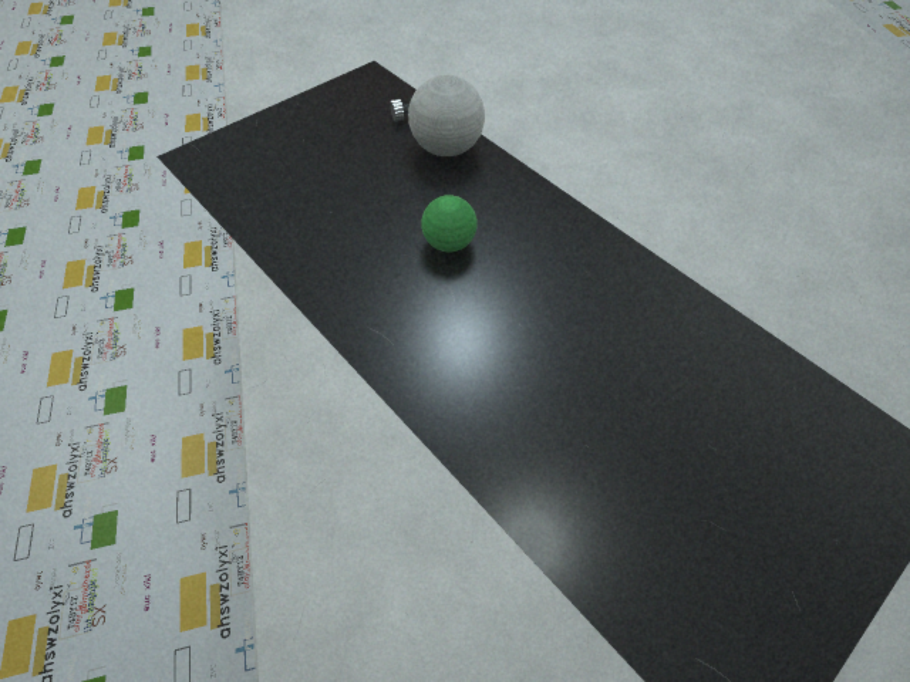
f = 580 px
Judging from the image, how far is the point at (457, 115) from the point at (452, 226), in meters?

Roughly 0.111 meters.

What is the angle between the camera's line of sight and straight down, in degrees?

Roughly 35 deg.

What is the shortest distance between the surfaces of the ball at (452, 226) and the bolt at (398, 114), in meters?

Roughly 0.140 meters.

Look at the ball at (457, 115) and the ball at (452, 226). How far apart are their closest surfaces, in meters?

Roughly 0.066 meters.

